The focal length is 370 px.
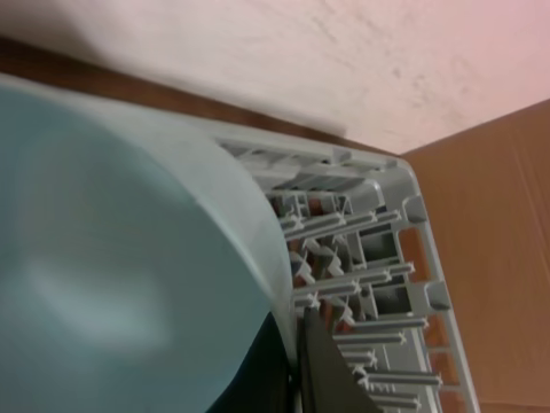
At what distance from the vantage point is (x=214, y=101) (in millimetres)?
363

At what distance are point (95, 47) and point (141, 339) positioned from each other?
0.216 meters

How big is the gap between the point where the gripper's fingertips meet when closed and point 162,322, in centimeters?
6.7

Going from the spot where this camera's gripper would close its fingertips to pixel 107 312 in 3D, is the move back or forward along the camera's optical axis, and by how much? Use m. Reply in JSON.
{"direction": "forward", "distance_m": 0.049}

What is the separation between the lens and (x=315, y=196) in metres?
0.395

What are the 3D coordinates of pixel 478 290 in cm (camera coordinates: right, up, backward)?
(30.9, -12.8, -55.3)

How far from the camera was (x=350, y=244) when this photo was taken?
1.458 feet

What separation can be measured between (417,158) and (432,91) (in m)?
0.218

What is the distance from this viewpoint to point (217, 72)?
31.7cm

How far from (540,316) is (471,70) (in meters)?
0.351

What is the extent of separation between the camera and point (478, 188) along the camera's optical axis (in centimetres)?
55.9

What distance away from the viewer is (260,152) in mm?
273

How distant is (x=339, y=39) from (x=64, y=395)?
28.8 centimetres

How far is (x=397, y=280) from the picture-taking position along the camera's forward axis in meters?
0.425

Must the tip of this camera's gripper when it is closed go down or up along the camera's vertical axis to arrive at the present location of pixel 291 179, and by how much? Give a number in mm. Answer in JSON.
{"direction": "up", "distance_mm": 59}

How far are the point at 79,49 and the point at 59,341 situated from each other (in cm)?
20.9

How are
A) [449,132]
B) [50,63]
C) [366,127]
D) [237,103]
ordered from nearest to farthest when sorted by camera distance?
[50,63] → [237,103] → [366,127] → [449,132]

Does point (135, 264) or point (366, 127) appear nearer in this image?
point (135, 264)

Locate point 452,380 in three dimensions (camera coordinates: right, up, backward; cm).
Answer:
(18.6, -18.2, -38.2)

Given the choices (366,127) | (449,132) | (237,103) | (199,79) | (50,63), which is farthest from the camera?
(449,132)

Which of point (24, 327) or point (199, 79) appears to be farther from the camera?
point (199, 79)

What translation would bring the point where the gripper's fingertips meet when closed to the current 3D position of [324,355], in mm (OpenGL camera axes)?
(7, 5, 22)

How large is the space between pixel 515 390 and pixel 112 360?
58.3 cm

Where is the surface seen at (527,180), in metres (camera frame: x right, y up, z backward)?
(0.360, 0.037, -0.514)

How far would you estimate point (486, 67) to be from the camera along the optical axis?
38.9 cm

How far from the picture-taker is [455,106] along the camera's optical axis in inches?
18.80

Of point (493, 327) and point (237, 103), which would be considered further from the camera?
point (493, 327)
